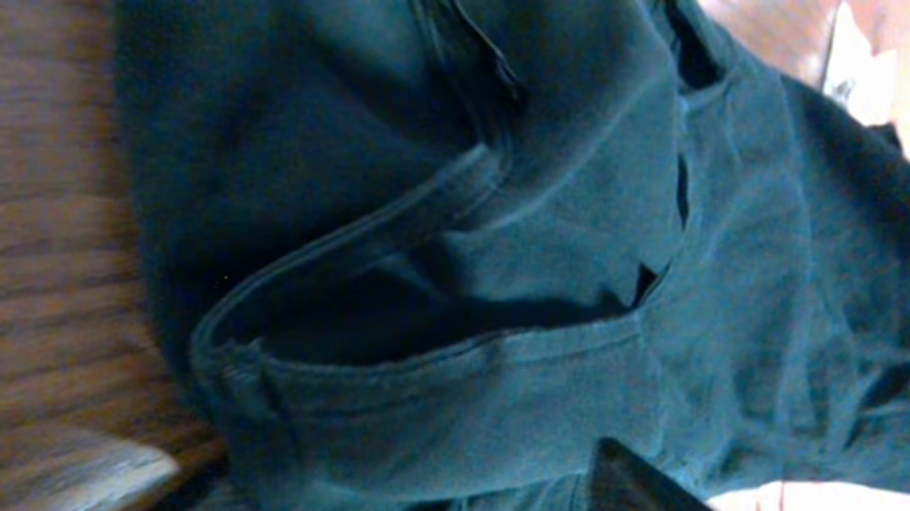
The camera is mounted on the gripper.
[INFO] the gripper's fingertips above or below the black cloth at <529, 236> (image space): Below.
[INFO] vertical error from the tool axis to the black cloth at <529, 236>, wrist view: 3cm up.
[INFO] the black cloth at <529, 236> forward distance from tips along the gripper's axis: 4cm.
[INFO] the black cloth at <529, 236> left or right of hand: Right.
